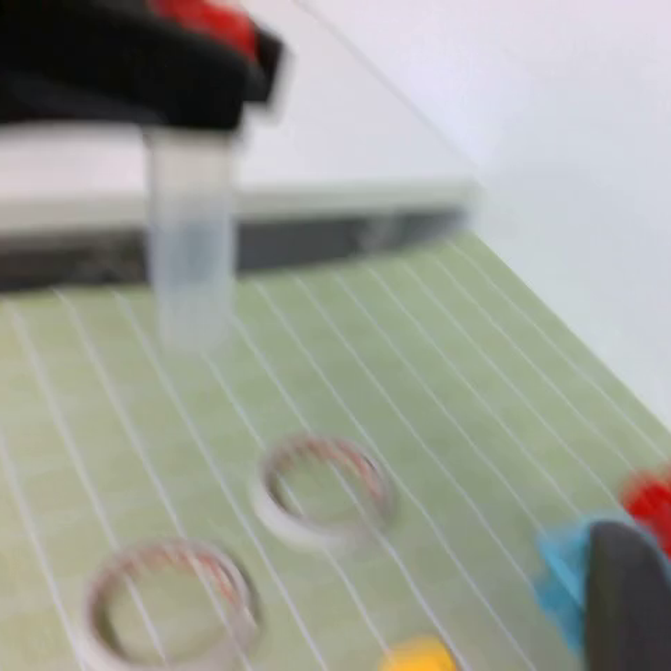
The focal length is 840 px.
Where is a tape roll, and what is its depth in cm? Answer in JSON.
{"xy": [200, 558], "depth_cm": 52.4}
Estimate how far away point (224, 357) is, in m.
0.676
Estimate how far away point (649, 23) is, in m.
0.647
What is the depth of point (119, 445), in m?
0.585
